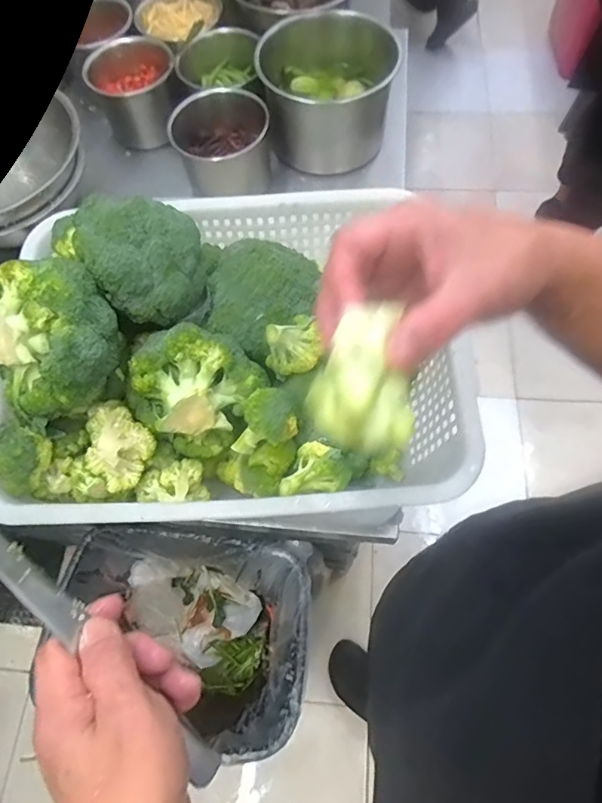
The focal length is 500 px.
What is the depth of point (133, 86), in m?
0.639
